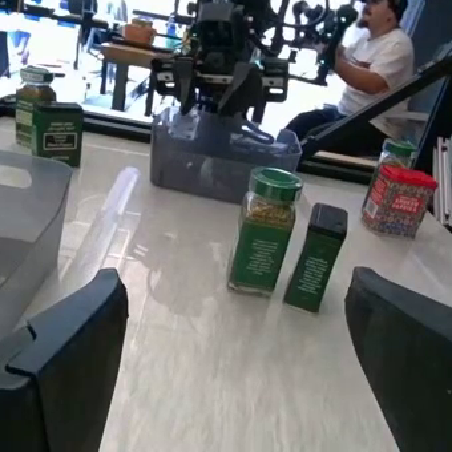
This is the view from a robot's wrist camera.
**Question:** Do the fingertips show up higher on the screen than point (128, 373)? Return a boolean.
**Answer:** True

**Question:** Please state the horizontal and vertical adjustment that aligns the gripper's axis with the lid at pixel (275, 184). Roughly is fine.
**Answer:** Right by 0.06 meters / down by 0.04 meters

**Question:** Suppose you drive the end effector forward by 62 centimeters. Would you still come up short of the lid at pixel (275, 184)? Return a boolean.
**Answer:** False

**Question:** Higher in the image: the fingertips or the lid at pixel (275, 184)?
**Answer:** The lid at pixel (275, 184)

